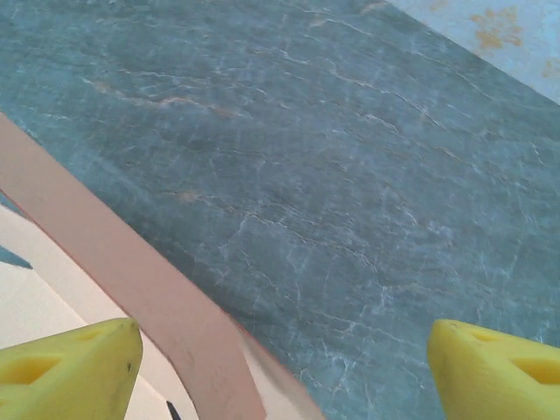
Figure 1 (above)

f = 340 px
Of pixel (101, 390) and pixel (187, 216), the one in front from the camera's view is pixel (101, 390).
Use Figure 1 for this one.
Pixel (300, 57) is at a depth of 39 cm.
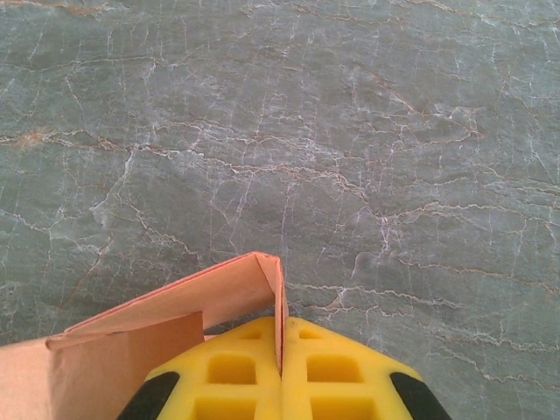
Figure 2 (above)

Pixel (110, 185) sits 19 cm from the camera.
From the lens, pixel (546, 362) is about 16 cm away.
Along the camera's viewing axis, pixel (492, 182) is 19 cm out.
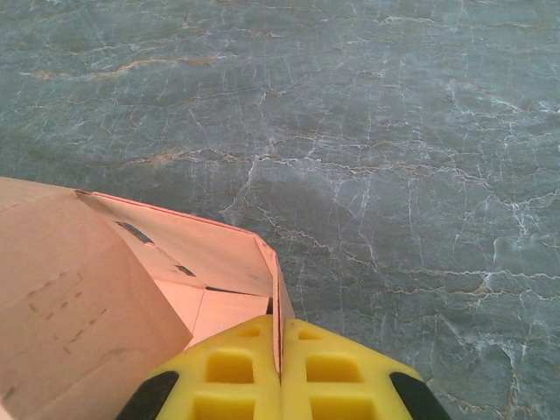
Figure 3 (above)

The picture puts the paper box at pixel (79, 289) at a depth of 7 cm.
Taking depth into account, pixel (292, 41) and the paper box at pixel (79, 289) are 26 cm apart.
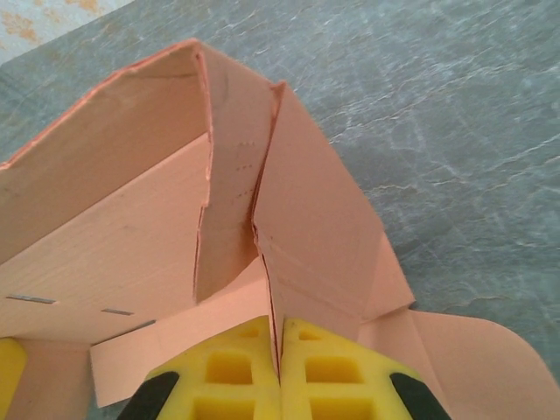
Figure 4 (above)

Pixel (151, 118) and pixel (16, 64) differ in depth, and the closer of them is pixel (151, 118).
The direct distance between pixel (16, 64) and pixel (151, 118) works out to 69 cm.
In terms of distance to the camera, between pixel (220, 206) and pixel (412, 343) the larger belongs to pixel (412, 343).
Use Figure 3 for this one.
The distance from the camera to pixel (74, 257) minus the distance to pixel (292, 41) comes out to -20 cm.
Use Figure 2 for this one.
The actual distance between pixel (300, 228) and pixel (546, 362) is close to 13 cm.
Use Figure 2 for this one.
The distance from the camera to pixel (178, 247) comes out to 18 cm.
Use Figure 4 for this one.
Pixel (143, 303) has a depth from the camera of 17 cm.
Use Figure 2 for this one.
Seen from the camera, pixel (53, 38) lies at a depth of 22 cm.
